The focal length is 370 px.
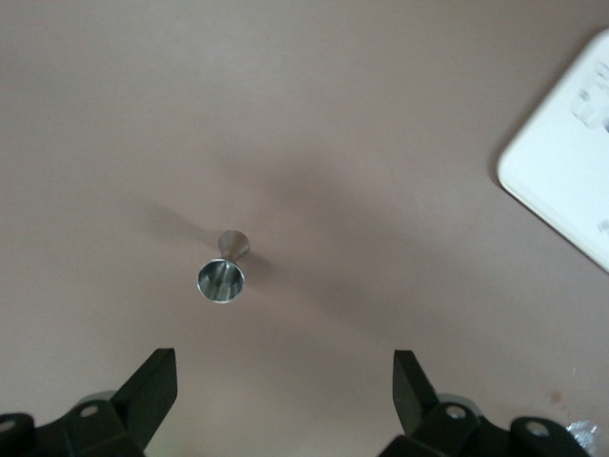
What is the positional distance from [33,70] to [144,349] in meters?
0.370

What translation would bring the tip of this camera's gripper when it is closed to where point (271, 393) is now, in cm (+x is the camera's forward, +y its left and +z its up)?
(39.1, 4.4, -18.1)

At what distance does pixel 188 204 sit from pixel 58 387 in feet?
1.110

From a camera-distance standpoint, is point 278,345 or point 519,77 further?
point 278,345

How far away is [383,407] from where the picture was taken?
1.901ft

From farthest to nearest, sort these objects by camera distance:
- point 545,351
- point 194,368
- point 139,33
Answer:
point 545,351, point 194,368, point 139,33

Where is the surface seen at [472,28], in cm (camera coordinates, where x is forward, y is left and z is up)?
(42.4, -19.1, 23.7)

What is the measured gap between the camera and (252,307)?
511mm

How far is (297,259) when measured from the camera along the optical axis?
494 mm

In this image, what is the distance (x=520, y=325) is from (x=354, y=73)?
0.438m

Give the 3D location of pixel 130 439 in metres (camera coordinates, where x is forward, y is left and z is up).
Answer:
(0.087, 0.042, -0.049)

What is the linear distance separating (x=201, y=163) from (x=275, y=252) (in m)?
0.147

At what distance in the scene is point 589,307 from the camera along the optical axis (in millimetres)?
551

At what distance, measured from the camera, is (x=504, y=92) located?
448mm

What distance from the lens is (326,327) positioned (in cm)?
52.8

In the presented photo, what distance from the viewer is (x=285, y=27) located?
1.345 feet

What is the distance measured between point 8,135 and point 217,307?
0.320 metres

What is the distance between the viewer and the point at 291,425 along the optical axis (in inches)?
22.66

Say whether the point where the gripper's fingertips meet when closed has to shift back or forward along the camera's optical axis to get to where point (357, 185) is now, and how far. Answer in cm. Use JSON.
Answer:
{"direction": "forward", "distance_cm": 30.5}

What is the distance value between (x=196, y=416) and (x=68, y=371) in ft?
0.637

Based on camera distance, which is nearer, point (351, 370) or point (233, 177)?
point (233, 177)

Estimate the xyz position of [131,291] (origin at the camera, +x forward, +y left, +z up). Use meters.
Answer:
(0.491, 0.235, -0.079)

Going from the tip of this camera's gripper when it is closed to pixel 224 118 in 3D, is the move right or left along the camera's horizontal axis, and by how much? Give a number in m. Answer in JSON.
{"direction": "left", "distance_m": 0.088}

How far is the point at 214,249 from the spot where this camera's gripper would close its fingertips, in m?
0.339

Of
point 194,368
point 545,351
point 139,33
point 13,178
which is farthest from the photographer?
point 545,351

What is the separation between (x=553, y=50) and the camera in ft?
1.437
